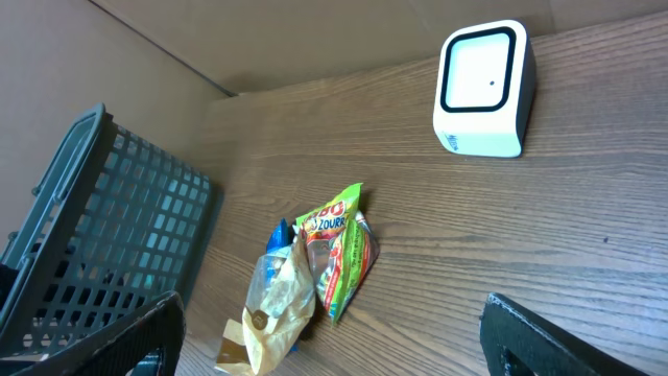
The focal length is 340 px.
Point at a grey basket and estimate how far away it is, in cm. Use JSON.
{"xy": [105, 249], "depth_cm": 55.7}
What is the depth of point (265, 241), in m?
0.596
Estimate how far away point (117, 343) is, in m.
0.067
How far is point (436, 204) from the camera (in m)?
0.411
